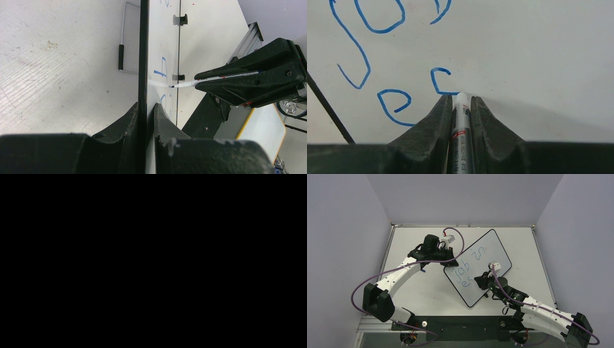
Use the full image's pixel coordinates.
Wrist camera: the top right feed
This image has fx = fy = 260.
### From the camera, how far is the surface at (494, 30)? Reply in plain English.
The camera sees the surface at (494, 30) at a depth of 7 inches.

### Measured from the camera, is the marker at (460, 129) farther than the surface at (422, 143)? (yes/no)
Yes.

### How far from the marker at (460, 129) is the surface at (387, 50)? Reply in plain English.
The distance separating the surface at (387, 50) and the marker at (460, 129) is roughly 4 inches.

